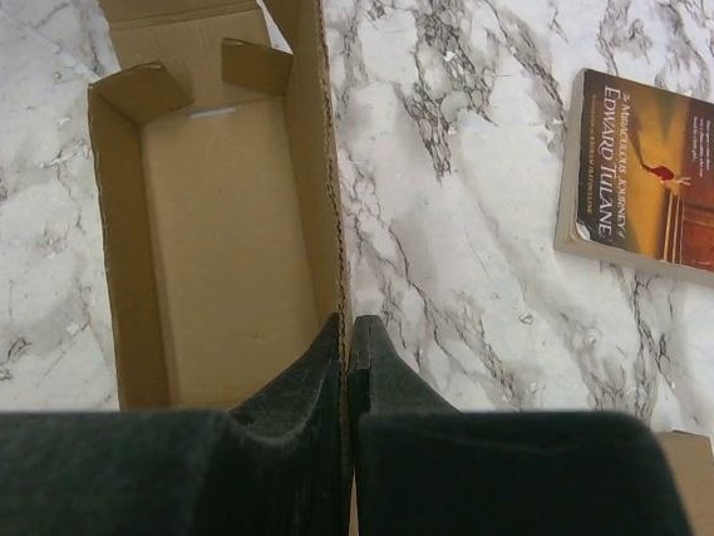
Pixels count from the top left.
- What's the distance from my viewpoint to point x=533, y=116 (millimetres)?
- 331 mm
- Report the depth value at point x=710, y=211. Use millimetres.
- 309 mm
- How far does point x=471, y=310 lie from the point of view of this shot (millimetres)?
- 302 mm
- Could you estimate how far point x=412, y=423 is from the camera (millimetres)?
- 34 mm
- how far away is point x=67, y=470 from point x=72, y=148
Use millimetres.
- 318 mm
- Give me the depth of point x=500, y=124. Use millimetres.
- 328 mm
